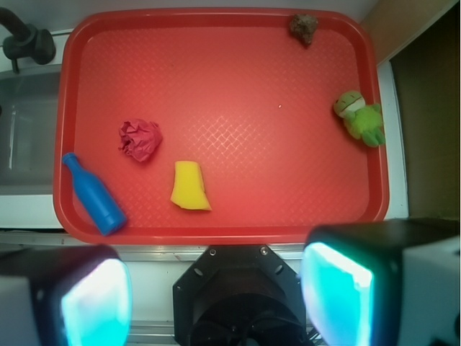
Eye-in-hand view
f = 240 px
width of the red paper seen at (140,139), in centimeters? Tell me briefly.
The red paper seen at (140,139) measures 4.4 cm across.
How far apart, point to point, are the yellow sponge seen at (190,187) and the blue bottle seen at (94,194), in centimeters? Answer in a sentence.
The distance of the yellow sponge seen at (190,187) from the blue bottle seen at (94,194) is about 11.0 cm.
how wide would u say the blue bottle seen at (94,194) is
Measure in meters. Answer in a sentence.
The estimated width of the blue bottle seen at (94,194) is 0.031 m.
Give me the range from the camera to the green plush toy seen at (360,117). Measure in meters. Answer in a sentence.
The distance between the lens and the green plush toy seen at (360,117) is 0.276 m.
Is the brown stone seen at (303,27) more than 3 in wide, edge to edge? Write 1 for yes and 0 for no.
0
